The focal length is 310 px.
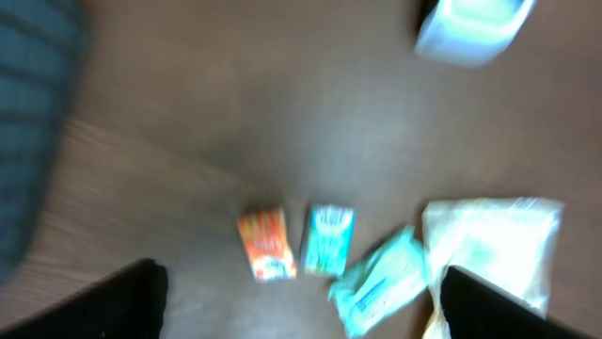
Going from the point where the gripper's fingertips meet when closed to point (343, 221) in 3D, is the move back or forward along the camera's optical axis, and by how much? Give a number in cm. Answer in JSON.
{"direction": "forward", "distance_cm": 24.4}

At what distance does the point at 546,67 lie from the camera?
36.9 centimetres

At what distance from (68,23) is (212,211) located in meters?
0.233

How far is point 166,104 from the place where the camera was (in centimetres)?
34.8

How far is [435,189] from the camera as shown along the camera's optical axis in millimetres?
372

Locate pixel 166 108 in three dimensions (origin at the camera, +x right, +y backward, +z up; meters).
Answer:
(-0.156, -0.348, 0.070)

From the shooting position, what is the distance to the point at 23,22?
0.238 m

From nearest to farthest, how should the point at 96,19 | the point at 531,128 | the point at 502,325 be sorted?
the point at 502,325, the point at 96,19, the point at 531,128

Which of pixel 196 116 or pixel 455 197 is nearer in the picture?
pixel 196 116

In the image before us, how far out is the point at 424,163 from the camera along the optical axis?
36.9cm

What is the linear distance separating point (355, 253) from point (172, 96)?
28.3 cm

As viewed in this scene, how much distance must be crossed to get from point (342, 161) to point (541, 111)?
0.255m

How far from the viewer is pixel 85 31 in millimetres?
329

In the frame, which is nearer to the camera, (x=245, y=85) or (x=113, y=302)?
(x=113, y=302)

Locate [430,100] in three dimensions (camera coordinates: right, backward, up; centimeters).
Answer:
(15.3, -36.4, 8.4)

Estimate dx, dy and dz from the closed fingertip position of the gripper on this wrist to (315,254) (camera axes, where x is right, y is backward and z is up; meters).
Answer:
(0.015, -0.246, -0.060)

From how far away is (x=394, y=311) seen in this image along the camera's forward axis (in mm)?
359

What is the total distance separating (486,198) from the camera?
37.6 centimetres

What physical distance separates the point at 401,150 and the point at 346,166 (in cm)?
6.9

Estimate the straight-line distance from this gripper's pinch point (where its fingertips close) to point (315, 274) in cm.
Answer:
29.1

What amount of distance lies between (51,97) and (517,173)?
1.721 ft

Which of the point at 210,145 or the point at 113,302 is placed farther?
the point at 210,145

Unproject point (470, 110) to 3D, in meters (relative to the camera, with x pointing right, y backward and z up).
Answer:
(0.204, -0.368, 0.072)

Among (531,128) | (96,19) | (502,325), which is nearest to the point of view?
(502,325)

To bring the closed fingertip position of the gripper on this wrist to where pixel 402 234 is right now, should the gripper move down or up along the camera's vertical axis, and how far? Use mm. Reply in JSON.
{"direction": "down", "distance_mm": 42}

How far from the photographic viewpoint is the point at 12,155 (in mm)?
269

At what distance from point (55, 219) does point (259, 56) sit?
0.303 meters
